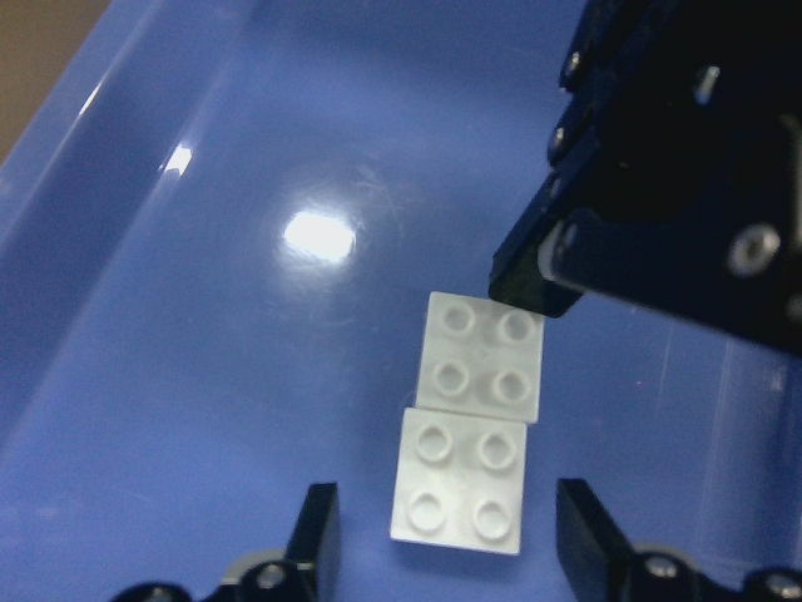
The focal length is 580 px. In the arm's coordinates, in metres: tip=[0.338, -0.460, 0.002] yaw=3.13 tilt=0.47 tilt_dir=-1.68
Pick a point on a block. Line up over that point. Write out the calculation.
Block: pixel (460, 463)
Where the gripper would land: (446, 510)
Offset right in the image ≈ 0.002 m
Offset up in the image ≈ 0.011 m
Image right, in the arm's axes = (cos(yaw), sin(yaw)) = (cos(3.13), sin(3.13)) = (-1.000, 0.012)
Image up, in the arm's axes = (-sin(yaw), cos(yaw)) = (-0.012, -1.000)
Move = offset right × image right + offset up × image up = 0.002 × (-1.000, 0.012) + 0.011 × (-0.012, -1.000) = (-0.002, -0.011) m
Goal = tip + move = (0.338, -0.460) + (-0.002, -0.011) = (0.336, -0.471) m
Distance to move = √((-0.002)² + (-0.011)²) = 0.011 m
Lined up already (within 0.02 m)? 0.011 < 0.02, so yes
